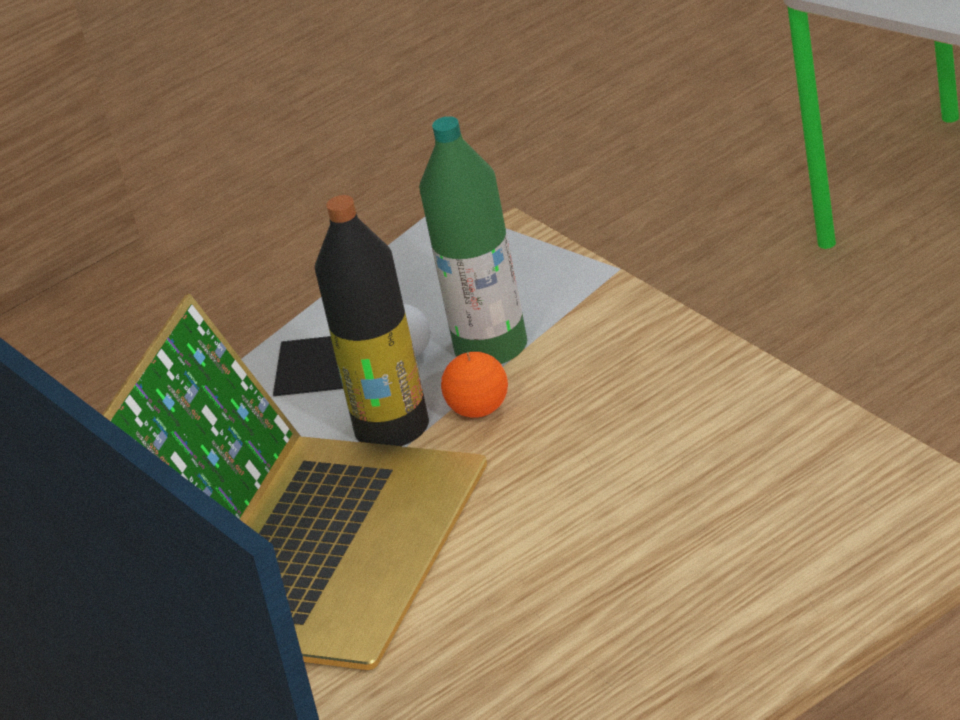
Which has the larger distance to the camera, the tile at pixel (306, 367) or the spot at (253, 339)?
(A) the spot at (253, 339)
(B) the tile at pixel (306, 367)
(A) the spot at (253, 339)
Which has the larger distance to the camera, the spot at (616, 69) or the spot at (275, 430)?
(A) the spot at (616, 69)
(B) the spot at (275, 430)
(A) the spot at (616, 69)
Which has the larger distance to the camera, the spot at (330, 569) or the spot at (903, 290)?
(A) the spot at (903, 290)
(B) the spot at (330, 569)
(A) the spot at (903, 290)
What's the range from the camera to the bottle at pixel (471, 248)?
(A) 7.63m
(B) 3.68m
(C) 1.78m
(B) 3.68m
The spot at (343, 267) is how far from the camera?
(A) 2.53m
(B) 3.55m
(B) 3.55m
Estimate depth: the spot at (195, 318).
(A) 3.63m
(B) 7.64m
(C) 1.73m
(A) 3.63m
